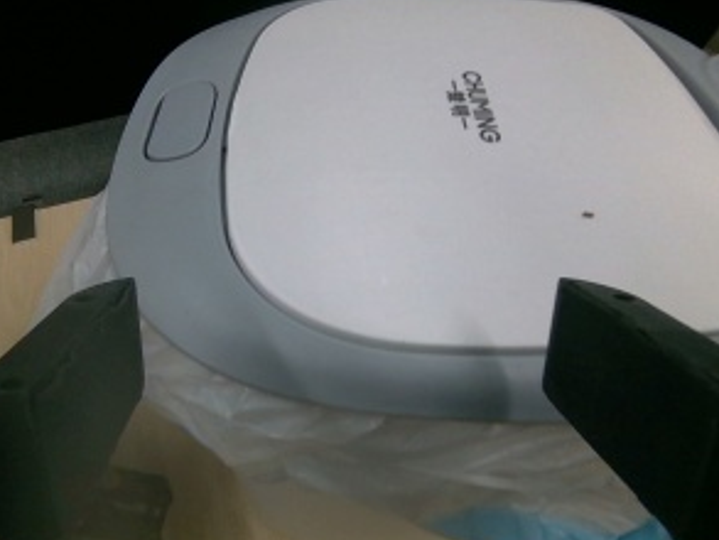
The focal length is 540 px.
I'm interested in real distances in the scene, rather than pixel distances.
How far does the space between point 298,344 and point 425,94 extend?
10.1cm

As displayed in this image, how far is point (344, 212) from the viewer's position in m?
0.144

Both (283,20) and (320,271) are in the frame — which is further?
(283,20)

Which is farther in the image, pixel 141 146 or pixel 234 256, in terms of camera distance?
pixel 141 146

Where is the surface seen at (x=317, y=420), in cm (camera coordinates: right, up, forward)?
(-1.0, -3.6, 12.5)

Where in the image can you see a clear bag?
(305,455)

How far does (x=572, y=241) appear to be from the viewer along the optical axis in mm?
145

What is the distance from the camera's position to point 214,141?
160 millimetres

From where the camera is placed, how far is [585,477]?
0.456 ft

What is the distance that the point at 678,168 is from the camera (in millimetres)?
168

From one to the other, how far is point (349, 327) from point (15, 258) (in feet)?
1.421

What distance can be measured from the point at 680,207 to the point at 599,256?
35 mm

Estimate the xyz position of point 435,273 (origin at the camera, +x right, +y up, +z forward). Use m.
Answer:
(0.018, -0.001, 0.133)

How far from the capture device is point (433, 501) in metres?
0.142

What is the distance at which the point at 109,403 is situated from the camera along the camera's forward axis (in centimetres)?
7.8

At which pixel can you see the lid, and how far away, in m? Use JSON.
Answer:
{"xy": [499, 153], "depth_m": 0.163}

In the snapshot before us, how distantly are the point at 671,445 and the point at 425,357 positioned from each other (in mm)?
53

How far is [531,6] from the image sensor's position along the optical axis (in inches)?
8.85

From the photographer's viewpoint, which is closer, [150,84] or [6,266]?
[150,84]
